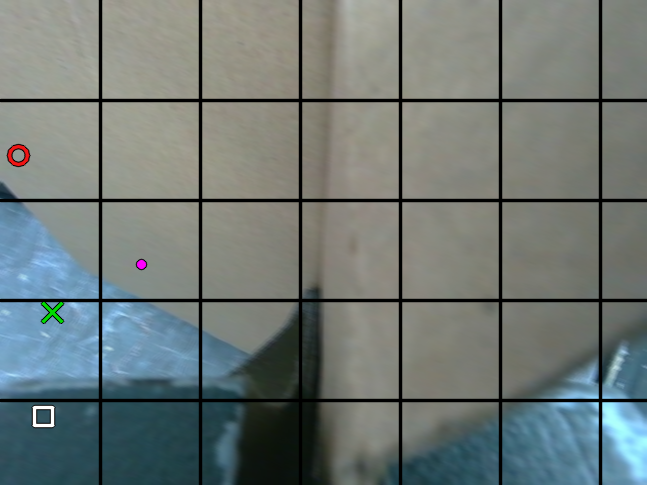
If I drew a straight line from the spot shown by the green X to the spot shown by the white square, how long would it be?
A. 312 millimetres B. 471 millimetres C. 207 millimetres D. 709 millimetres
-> A. 312 millimetres
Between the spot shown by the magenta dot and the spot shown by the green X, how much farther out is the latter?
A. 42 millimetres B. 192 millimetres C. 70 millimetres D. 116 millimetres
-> C. 70 millimetres
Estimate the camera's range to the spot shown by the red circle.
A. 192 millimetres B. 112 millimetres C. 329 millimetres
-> A. 192 millimetres
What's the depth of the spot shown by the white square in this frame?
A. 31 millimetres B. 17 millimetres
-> A. 31 millimetres
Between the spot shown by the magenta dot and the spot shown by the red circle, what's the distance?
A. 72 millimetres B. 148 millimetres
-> A. 72 millimetres
